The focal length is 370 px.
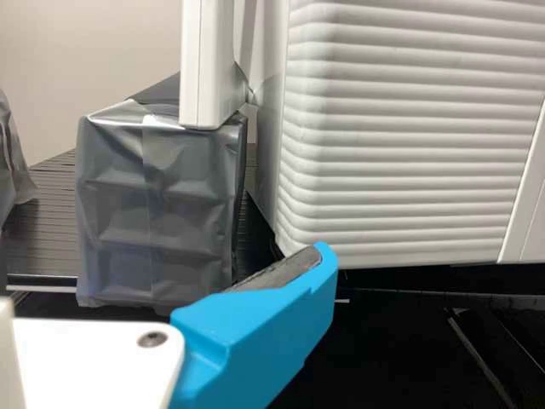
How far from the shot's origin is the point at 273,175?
0.232m

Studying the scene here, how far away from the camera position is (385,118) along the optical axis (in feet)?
0.589

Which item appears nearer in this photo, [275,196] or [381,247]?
[381,247]

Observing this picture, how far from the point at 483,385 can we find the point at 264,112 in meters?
0.361

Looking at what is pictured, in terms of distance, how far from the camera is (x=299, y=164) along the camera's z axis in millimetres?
188

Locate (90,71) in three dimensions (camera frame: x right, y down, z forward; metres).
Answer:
(-0.330, -0.244, 0.684)

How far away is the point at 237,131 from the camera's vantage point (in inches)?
7.76

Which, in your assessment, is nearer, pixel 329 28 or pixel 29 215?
pixel 329 28

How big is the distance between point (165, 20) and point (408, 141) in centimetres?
59.8

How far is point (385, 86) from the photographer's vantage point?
0.175 m

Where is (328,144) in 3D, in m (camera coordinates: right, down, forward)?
(0.027, -0.030, 0.180)

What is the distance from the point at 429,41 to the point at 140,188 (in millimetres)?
162

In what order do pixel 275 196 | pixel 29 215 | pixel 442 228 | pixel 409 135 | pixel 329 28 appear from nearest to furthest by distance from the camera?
pixel 329 28, pixel 409 135, pixel 442 228, pixel 275 196, pixel 29 215

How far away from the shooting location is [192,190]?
206mm

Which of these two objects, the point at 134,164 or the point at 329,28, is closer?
the point at 329,28

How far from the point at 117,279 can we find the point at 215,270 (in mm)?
61

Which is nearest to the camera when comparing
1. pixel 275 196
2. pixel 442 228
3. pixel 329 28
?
pixel 329 28

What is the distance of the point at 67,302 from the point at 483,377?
1.333ft

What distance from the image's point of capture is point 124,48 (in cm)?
66.7

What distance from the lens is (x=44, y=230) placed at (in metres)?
0.327

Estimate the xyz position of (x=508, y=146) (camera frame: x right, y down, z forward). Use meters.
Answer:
(0.124, -0.031, 0.197)

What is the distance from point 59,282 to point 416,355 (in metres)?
0.365

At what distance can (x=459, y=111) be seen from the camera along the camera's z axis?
0.184 meters
